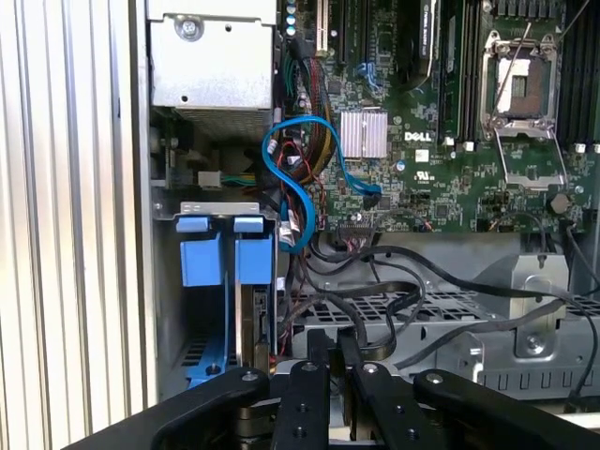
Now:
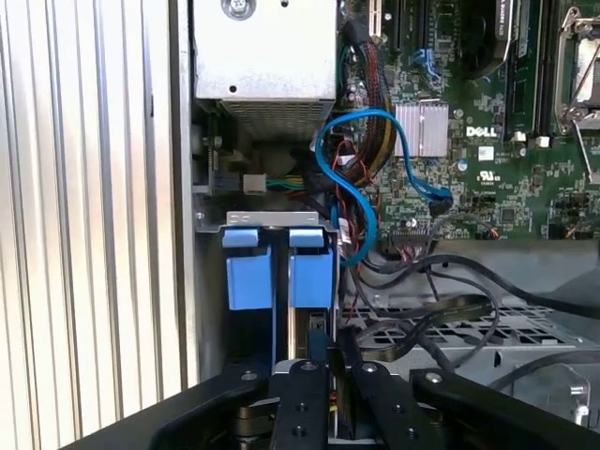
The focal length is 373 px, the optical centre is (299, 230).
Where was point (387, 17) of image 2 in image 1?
[333, 33]
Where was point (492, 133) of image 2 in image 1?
[427, 138]
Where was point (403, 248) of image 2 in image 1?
[349, 240]
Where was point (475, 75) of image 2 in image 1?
[408, 87]
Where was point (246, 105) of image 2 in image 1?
[197, 112]
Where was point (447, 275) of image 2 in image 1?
[389, 263]
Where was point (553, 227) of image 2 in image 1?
[480, 221]
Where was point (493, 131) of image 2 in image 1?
[428, 136]
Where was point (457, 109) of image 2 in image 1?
[397, 116]
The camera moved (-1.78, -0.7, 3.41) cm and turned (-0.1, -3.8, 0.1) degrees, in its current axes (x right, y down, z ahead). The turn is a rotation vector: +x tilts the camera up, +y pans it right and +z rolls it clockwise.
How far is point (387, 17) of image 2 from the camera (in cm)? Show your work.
Match in image 1: (333, 33)
Lens distortion: small
With the camera's turn undone = (333, 33) rotated by (0.1, 3.8, -0.1) degrees = (358, 30)
Parallax in x = 358 − 387 = -29 px
Pixels from centre = 358 − 299 = 59 px
Depth = (focal length × move right − pixels from centre × move ahead) ÷ parallax = (373 × (-1.78) − 59 × 3.41) ÷ (-29) = (-663.94 − 201.19) ÷ (-29) = -865.13 ÷ (-29) = 29.8 cm
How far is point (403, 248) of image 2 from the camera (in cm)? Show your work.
Match in image 1: (349, 240)
Lens distortion: small
With the camera's turn undone = (349, 240) rotated by (0.1, 3.8, -0.1) degrees = (374, 239)
Parallax in x = 374 − 403 = -29 px
Pixels from centre = 374 − 299 = 75 px
Depth = (focal length × move right − pixels from centre × move ahead) ÷ parallax = (373 × (-1.78) − 75 × 3.41) ÷ (-29) = (-663.94 − 255.75) ÷ (-29) = -919.69 ÷ (-29) = 31.7 cm
